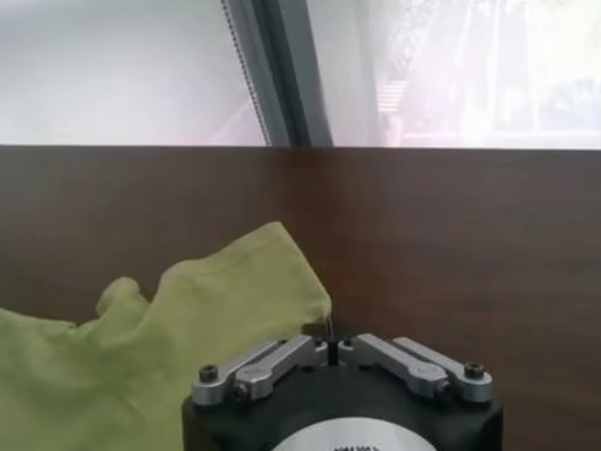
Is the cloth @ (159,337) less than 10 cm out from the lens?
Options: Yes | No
No

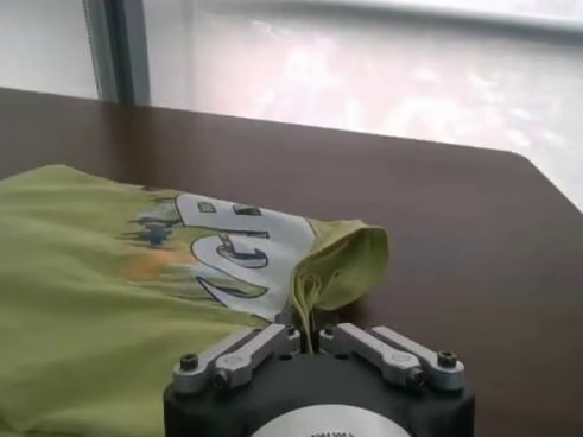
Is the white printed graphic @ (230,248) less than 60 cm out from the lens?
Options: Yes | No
Yes

